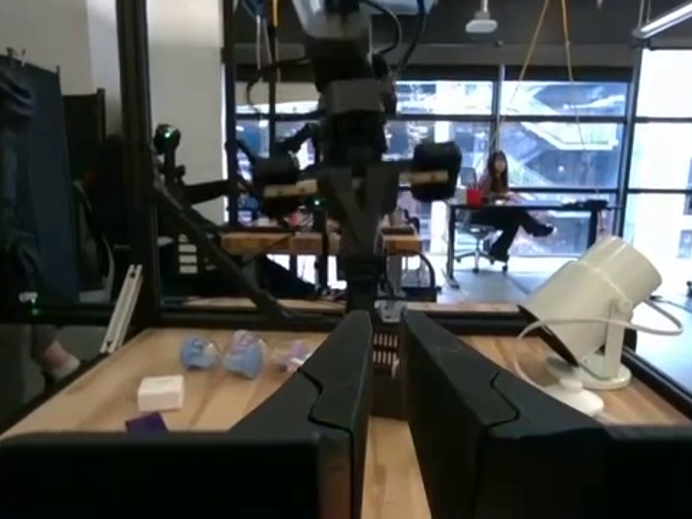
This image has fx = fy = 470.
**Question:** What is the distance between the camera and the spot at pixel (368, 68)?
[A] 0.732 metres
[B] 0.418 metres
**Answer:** [B] 0.418 metres

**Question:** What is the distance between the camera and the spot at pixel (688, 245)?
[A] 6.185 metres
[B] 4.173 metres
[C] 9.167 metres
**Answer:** [B] 4.173 metres

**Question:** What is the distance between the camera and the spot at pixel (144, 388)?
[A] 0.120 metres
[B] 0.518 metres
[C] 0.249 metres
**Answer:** [B] 0.518 metres

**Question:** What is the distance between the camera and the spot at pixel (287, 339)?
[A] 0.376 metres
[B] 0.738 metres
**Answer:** [B] 0.738 metres

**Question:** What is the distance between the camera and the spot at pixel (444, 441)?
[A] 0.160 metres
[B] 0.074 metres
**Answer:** [B] 0.074 metres

